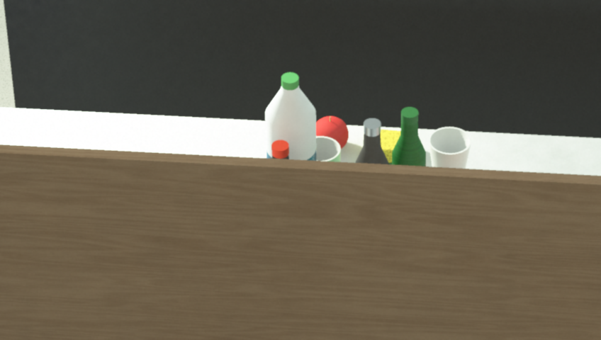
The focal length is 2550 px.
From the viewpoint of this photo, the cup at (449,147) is 4.65 m away.
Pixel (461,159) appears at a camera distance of 4.59 m.
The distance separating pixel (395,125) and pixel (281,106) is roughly 0.78 m.
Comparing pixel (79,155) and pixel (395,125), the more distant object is pixel (395,125).
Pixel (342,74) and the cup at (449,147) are 0.49 m apart.
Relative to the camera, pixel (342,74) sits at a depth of 5.07 m.
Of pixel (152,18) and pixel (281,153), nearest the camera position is pixel (281,153).
